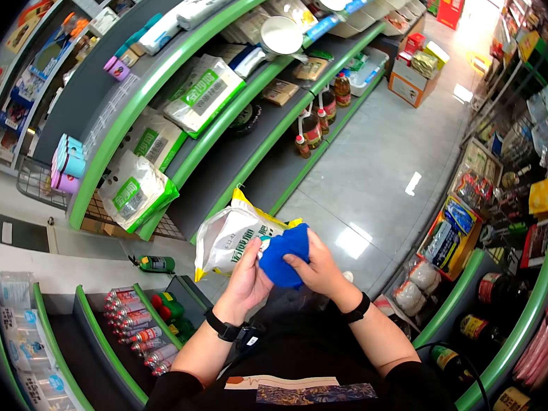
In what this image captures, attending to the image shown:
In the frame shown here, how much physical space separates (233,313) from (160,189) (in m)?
0.404

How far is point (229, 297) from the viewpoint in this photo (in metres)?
0.336

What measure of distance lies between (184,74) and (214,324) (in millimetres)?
689

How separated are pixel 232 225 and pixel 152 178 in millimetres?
393

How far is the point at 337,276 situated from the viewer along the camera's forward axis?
1.085 ft

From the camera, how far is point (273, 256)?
0.329 metres

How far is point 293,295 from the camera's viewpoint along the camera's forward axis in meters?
0.599

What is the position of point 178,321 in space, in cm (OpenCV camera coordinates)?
(-68.1, 81.6, 125.5)

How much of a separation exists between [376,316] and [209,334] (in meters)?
0.297

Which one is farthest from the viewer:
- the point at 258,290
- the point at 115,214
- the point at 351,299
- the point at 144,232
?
the point at 144,232

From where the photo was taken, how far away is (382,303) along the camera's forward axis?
85.8 cm

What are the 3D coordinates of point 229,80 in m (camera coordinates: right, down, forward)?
(-0.139, -0.380, 0.569)

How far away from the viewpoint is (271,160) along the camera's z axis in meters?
1.249

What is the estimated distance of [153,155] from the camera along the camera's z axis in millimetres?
572

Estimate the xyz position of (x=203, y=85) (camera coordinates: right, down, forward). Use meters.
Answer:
(-0.206, -0.342, 0.524)

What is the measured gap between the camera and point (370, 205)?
4.151ft

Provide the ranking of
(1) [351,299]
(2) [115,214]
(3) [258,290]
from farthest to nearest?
(2) [115,214] > (3) [258,290] > (1) [351,299]

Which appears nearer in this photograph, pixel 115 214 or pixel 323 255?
pixel 323 255

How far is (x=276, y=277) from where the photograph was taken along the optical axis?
1.099ft

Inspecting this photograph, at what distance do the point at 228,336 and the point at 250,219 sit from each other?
0.555m

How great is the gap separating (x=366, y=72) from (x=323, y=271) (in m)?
1.474

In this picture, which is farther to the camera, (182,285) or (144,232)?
(182,285)

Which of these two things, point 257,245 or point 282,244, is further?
point 257,245
